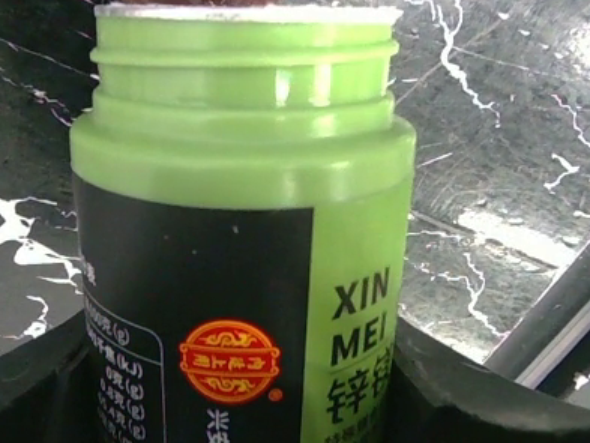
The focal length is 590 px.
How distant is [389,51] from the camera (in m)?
0.081

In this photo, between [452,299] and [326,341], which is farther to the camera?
[452,299]

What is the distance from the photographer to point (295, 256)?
7.3cm

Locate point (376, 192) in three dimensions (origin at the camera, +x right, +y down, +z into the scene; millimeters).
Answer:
(10, -4, 77)

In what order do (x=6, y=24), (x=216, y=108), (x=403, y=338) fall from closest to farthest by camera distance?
(x=216, y=108), (x=403, y=338), (x=6, y=24)

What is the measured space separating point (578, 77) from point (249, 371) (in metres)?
0.128

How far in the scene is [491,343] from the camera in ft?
0.687

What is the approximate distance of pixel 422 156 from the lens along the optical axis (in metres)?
0.163

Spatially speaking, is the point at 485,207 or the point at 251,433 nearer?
the point at 251,433

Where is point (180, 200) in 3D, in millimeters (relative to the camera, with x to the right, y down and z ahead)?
(-14, -3, 70)

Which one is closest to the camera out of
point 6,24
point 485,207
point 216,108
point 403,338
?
point 216,108

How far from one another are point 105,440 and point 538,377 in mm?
186

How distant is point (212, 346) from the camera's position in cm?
7.6

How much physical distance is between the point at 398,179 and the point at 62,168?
0.096 m

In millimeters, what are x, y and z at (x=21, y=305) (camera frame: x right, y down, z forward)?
(-78, 24, 162)

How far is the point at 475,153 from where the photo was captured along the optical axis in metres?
0.165

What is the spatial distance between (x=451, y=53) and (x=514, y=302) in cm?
9.3

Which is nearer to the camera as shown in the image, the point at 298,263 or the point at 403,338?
the point at 298,263

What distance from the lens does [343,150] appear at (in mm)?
73

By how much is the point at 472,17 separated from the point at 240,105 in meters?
0.095

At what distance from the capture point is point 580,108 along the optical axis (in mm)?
164

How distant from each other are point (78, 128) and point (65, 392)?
0.122 ft

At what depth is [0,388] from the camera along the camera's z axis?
7.4 centimetres
